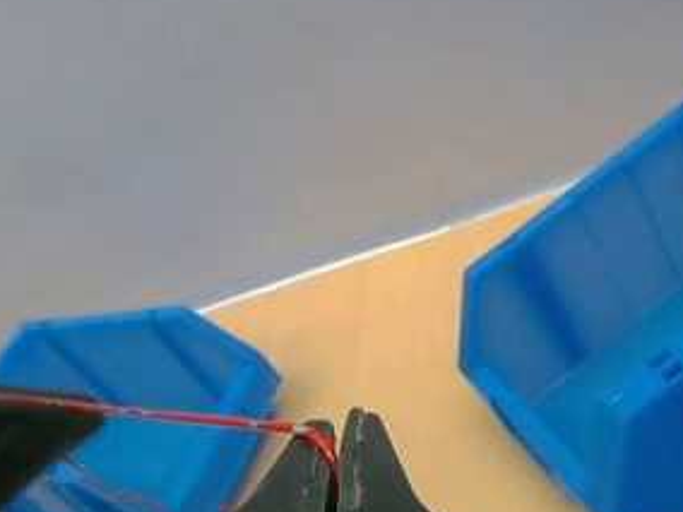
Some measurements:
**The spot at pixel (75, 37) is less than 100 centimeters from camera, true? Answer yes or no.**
Yes

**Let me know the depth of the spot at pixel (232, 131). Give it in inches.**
30.3 inches

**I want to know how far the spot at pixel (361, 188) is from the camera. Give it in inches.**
31.2 inches

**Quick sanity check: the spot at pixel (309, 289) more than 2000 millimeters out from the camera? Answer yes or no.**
No

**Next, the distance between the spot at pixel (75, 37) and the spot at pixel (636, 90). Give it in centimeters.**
41.8 centimeters

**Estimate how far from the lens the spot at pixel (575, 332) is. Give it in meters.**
0.591 meters

